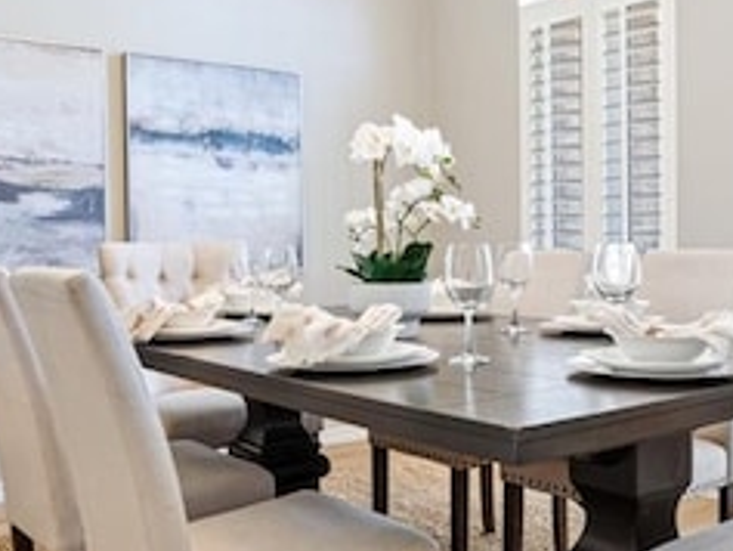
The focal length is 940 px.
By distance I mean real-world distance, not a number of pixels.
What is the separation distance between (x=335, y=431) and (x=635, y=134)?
209cm

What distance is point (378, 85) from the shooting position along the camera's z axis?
4.85 metres

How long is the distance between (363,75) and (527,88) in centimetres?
87

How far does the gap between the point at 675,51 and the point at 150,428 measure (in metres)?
2.92

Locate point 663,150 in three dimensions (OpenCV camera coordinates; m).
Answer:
(1.23, -0.52, 3.76)

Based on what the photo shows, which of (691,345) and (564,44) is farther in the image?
(564,44)

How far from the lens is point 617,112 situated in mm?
3988

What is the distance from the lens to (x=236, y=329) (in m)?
2.41

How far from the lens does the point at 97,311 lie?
1.46 metres

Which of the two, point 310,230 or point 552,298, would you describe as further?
point 310,230

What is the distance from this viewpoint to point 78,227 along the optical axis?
12.9 ft

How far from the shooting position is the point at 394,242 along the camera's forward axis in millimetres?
2555

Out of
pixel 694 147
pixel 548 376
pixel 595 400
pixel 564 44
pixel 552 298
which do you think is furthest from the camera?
pixel 564 44

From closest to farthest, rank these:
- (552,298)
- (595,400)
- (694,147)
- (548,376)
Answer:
(595,400) < (548,376) < (552,298) < (694,147)

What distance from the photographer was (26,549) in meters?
2.32

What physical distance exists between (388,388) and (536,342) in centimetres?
70

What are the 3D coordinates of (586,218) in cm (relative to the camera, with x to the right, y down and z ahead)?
(100, -26, 416)

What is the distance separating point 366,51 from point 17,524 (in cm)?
316

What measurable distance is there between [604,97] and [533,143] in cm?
49

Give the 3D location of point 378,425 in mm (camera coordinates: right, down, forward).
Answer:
(26, 229, 1483)

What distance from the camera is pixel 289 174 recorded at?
4524 millimetres

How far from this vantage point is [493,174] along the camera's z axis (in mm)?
4652

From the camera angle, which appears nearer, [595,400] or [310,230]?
[595,400]
